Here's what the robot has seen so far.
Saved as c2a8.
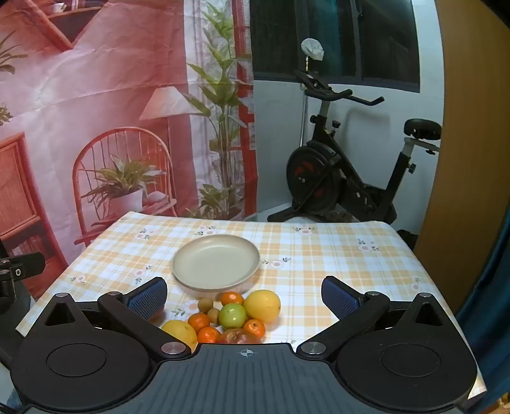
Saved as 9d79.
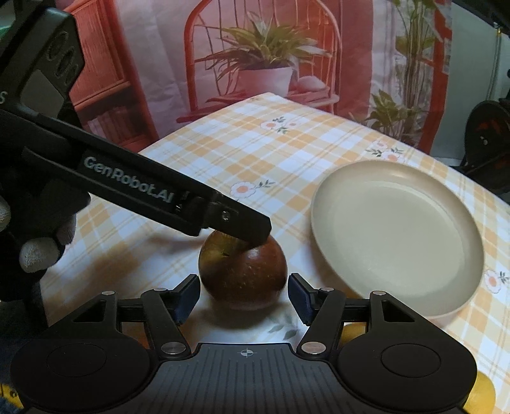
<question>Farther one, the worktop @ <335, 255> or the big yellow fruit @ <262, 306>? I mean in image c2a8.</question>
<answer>The worktop.</answer>
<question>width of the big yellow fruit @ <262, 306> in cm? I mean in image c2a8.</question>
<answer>6.1cm.</answer>
